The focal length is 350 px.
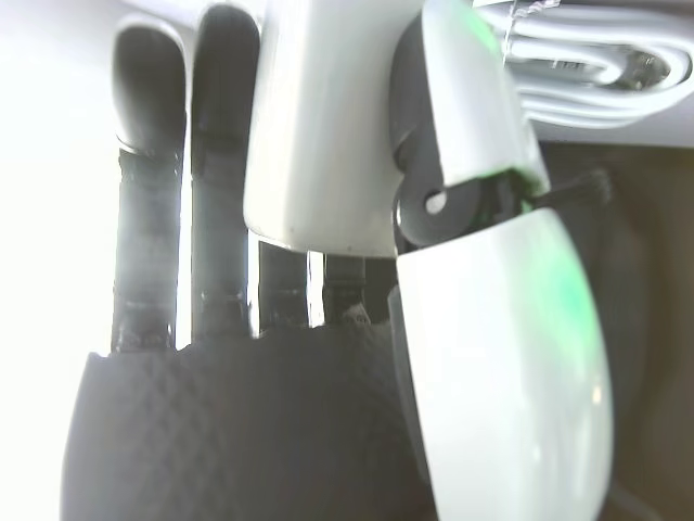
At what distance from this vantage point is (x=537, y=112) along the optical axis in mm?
196

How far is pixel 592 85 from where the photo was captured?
0.601 feet
